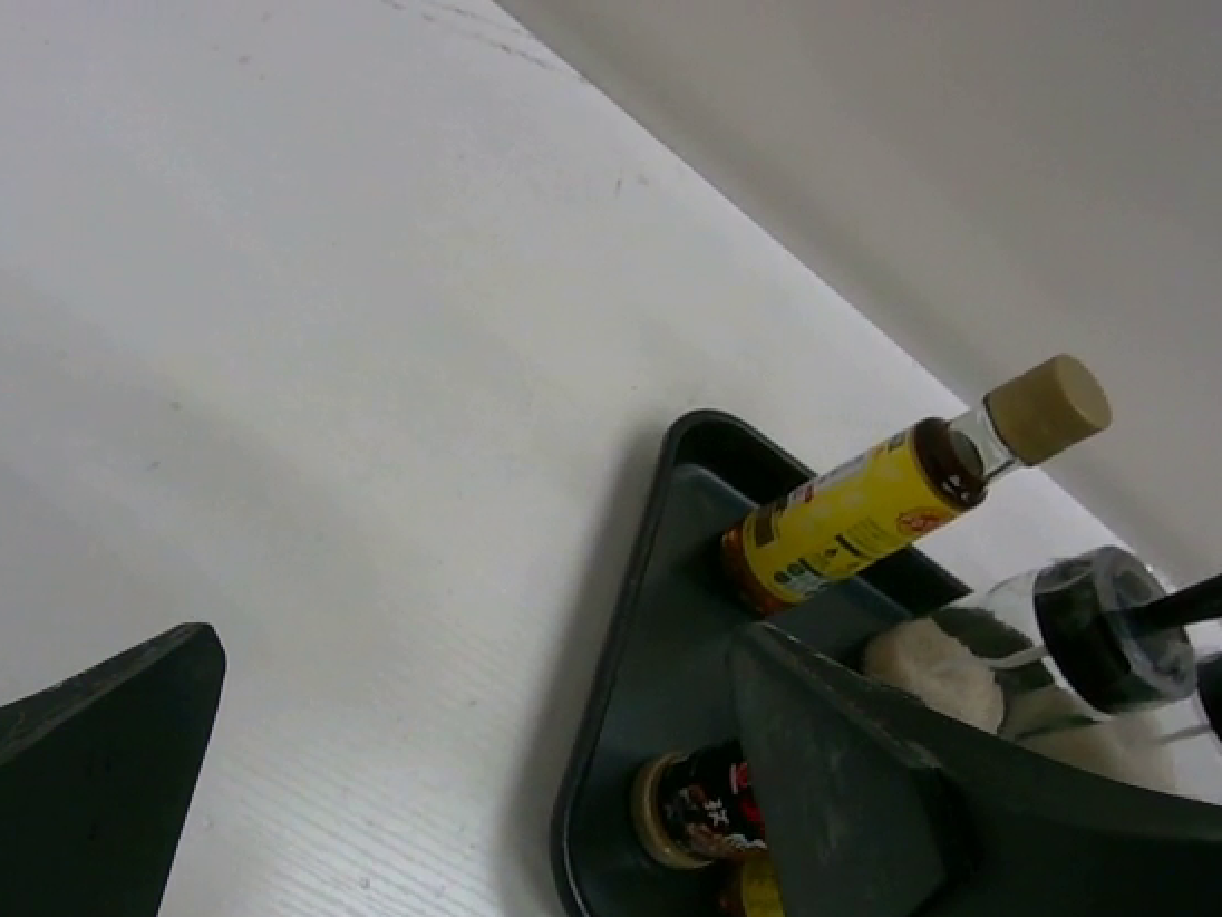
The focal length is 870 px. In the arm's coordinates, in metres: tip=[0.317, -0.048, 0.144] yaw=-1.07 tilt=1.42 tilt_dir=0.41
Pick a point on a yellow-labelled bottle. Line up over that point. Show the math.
Yellow-labelled bottle: pixel (868, 507)
Spot straight below the gripper: (246, 805)
Error right in the picture ≈ 0.190 m
Error up in the picture ≈ 0.112 m
Picture right, in the arm's axes = (cos(yaw), sin(yaw)) = (cos(-1.07), sin(-1.07)) = (0.480, -0.877)
Picture up, in the arm's axes = (-sin(yaw), cos(yaw)) = (0.877, 0.480)
Move = error right · picture right + error up · picture up = 0.190 · (0.480, -0.877) + 0.112 · (0.877, 0.480) = (0.189, -0.113) m
Goal = tip + move = (0.317, -0.048) + (0.189, -0.113) = (0.506, -0.161) m
Distance to move = √(0.189² + (-0.113)²) = 0.220 m
Lined up before moving (within 0.02 m)? 0.220 ≥ 0.02, so no
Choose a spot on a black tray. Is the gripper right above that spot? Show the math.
Black tray: pixel (661, 697)
Spot straight below the gripper: (246, 805)
Error right in the picture ≈ 0.153 m
Error up in the picture ≈ 0.059 m
Picture right, in the arm's axes = (cos(yaw), sin(yaw)) = (cos(-1.07), sin(-1.07)) = (0.480, -0.877)
Picture up, in the arm's axes = (-sin(yaw), cos(yaw)) = (0.877, 0.480)
Move = error right · picture right + error up · picture up = 0.153 · (0.480, -0.877) + 0.059 · (0.877, 0.480) = (0.125, -0.106) m
Goal = tip + move = (0.317, -0.048) + (0.125, -0.106) = (0.442, -0.154) m
Distance to move = √(0.125² + (-0.106)²) = 0.164 m
Lined up (within 0.02 m)? 0.164 ≥ 0.02, so no
